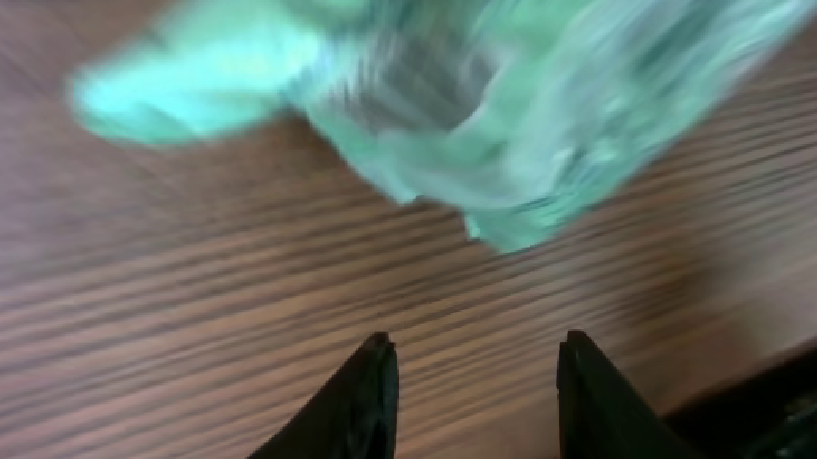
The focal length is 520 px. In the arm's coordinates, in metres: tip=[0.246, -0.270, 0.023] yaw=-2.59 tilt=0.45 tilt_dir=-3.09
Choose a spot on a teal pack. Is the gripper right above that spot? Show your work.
Teal pack: pixel (502, 34)
Spot straight below the gripper: (419, 235)
Error right in the picture ≈ 0.019 m
Error up in the picture ≈ 0.047 m
Picture right, in the arm's axes = (cos(yaw), sin(yaw)) = (cos(-2.59), sin(-2.59)) = (-0.852, -0.524)
Picture up, in the arm's axes = (-sin(yaw), cos(yaw)) = (0.524, -0.852)
Move = error right * picture right + error up * picture up = 0.019 * (-0.852, -0.524) + 0.047 * (0.524, -0.852) = (0.008, -0.050) m
Target = tip + move = (0.246, -0.270) + (0.008, -0.050) = (0.254, -0.320) m
Distance to move = sqrt(0.008^2 + (-0.050)^2) = 0.051 m
Lined up (within 0.02 m)? 0.051 >= 0.02, so no
